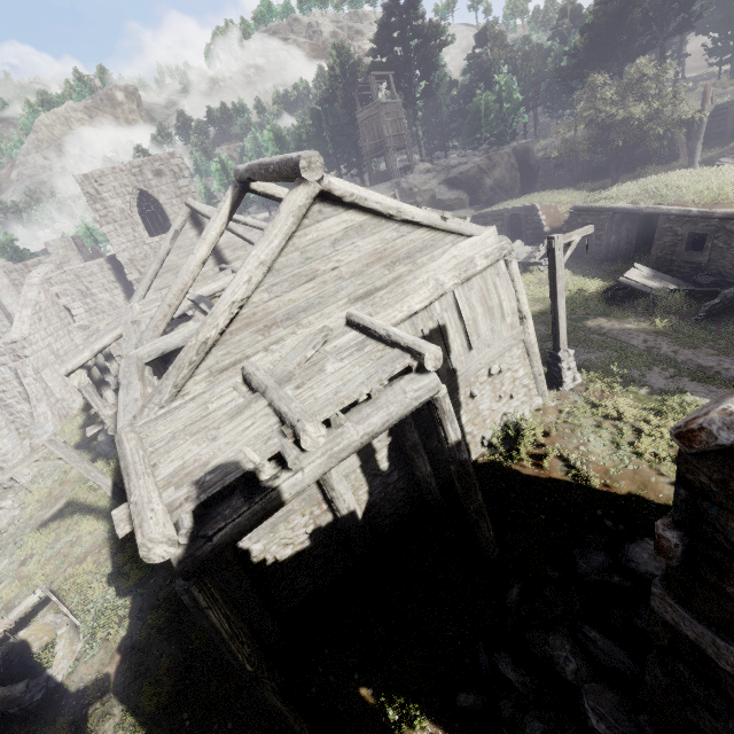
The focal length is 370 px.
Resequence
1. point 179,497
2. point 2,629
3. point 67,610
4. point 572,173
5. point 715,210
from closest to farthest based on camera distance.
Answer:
1. point 179,497
2. point 2,629
3. point 67,610
4. point 715,210
5. point 572,173

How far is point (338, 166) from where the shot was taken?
45.7 m

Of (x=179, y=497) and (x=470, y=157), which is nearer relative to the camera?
(x=179, y=497)

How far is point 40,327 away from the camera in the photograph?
22094mm

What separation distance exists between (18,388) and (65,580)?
14700mm

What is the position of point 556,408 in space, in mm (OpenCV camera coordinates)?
(5798, 1279, 11211)

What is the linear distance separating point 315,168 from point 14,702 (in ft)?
46.7

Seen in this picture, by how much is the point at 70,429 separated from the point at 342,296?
68.0ft

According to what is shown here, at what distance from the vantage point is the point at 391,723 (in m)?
6.66

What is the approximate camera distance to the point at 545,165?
3080 centimetres

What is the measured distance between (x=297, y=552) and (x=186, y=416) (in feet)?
13.3

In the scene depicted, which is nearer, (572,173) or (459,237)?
(459,237)

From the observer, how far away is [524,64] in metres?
42.0

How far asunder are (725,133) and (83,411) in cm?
4653

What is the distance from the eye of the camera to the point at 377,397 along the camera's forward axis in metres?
5.77

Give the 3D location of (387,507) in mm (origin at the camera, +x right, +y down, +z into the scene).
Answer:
(497, 3481, 9094)

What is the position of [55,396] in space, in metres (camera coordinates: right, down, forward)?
(-18.12, 1.70, 21.36)

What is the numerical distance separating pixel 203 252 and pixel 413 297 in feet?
19.1

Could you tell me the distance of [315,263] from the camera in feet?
22.4

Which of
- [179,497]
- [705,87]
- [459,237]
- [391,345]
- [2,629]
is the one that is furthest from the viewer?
[705,87]

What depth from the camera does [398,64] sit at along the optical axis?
125 ft

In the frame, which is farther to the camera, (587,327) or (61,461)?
(587,327)

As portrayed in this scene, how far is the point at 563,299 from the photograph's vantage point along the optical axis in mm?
10898
